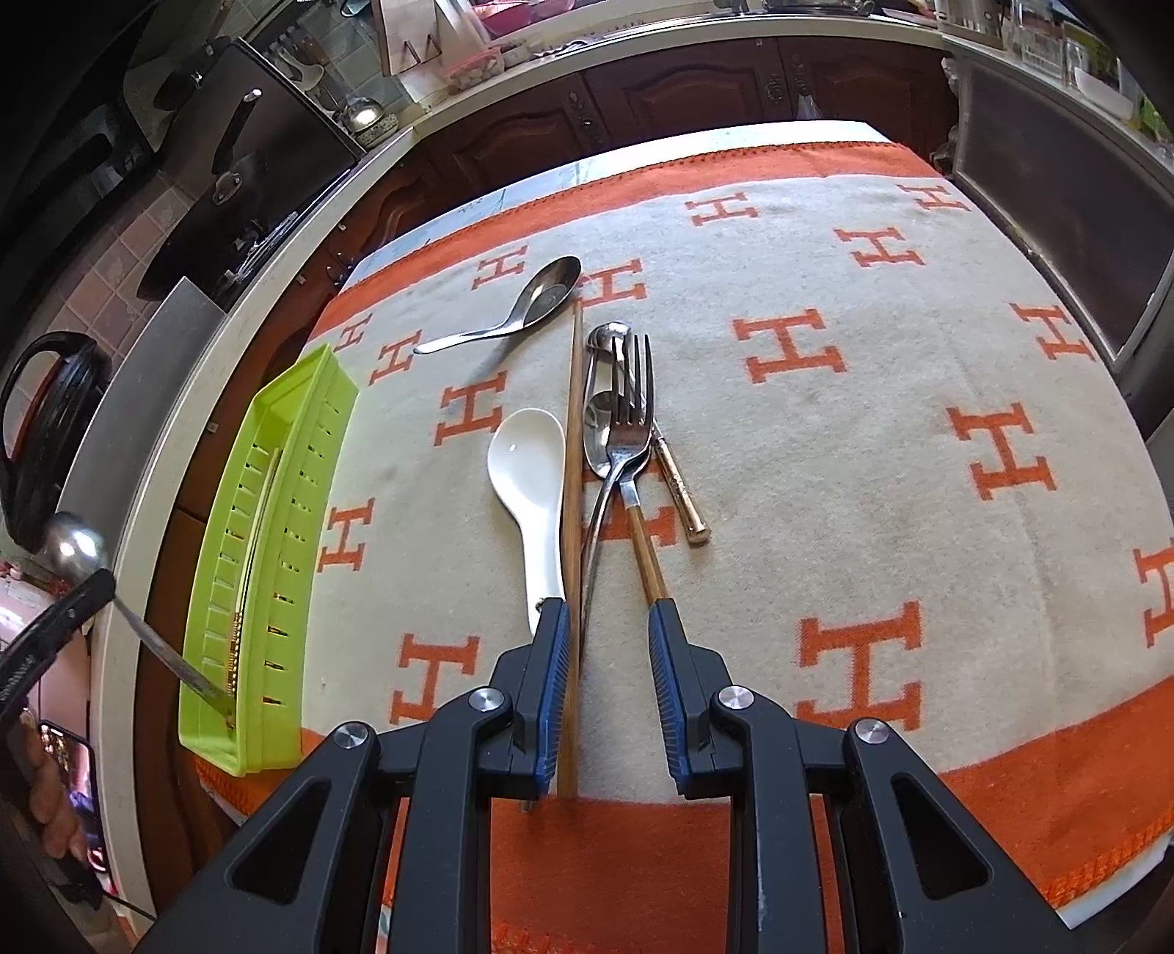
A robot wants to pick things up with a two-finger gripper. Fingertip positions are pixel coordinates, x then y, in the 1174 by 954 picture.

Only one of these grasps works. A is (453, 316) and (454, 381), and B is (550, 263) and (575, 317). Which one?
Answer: B

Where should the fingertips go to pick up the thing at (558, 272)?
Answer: [[484, 322], [485, 368]]

